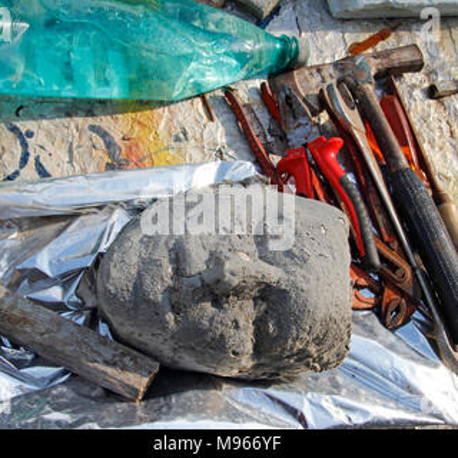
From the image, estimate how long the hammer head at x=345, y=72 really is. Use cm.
15.6 cm.
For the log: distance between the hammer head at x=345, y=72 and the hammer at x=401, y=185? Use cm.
13.3 cm.
